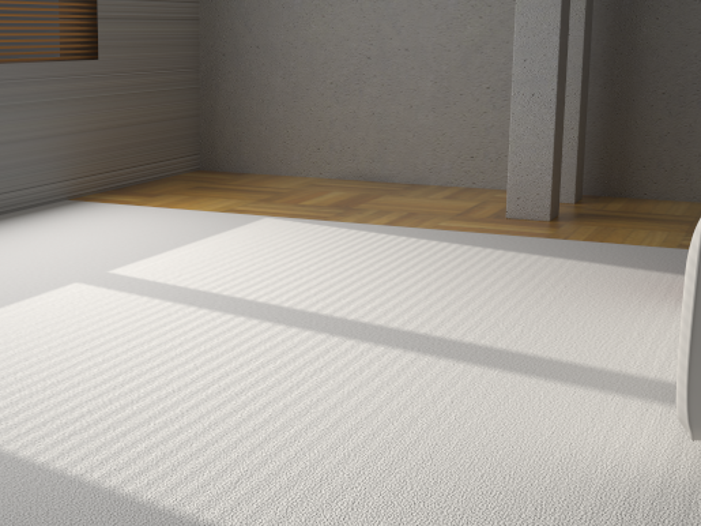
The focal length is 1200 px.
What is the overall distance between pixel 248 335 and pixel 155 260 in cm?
112

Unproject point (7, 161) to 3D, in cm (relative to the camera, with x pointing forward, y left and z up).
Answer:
(530, 153, 45)

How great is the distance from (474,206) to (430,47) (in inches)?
42.6

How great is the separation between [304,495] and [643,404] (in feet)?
3.19

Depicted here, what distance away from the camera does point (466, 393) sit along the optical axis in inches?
113

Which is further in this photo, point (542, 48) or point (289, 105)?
point (289, 105)

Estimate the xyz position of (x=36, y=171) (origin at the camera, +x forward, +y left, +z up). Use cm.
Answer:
(551, 146, 43)

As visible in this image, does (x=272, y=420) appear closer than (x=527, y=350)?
Yes

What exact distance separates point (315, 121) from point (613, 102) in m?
1.63

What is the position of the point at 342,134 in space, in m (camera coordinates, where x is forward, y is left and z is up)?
(6.69, 0.05, 0.72)

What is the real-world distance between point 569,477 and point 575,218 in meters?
3.27

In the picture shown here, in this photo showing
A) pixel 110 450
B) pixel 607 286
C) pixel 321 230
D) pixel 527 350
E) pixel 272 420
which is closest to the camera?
pixel 110 450

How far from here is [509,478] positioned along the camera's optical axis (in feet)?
7.62

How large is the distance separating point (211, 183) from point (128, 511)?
4463 millimetres

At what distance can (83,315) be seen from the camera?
11.5 feet

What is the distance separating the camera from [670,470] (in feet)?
7.86

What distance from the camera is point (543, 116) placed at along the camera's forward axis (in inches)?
210

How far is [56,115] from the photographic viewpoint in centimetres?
562

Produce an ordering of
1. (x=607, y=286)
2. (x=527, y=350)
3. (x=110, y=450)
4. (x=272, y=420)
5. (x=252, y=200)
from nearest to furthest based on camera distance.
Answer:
1. (x=110, y=450)
2. (x=272, y=420)
3. (x=527, y=350)
4. (x=607, y=286)
5. (x=252, y=200)

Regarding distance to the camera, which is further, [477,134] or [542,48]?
[477,134]

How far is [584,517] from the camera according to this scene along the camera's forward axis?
7.07 ft

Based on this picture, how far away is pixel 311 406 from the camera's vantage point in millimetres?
2723

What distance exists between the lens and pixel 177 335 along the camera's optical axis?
331cm
